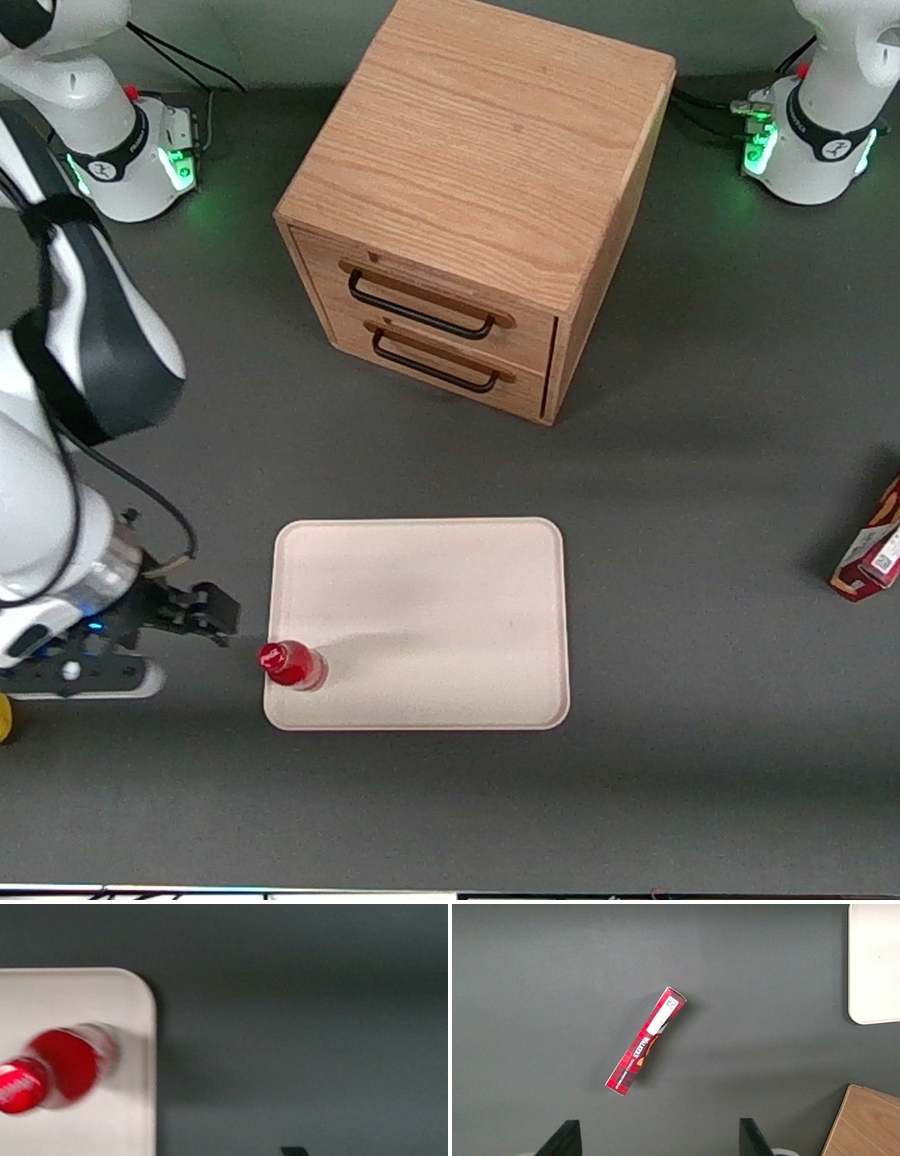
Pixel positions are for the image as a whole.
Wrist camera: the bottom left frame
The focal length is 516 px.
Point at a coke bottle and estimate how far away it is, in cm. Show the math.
Pixel: (53, 1067)
Edges: (32, 1040), (79, 1099)
Size in pixels = √((79 - 32)² + (1099 - 1040)²) = 75 px
True size ≈ 4.4 cm
Distance from the camera = focal length · true size / size in pixels = 516 · 4.4 / 75 = 30.3 cm
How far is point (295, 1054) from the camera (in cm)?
42.5
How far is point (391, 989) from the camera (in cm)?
42.3
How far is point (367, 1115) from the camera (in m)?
0.418
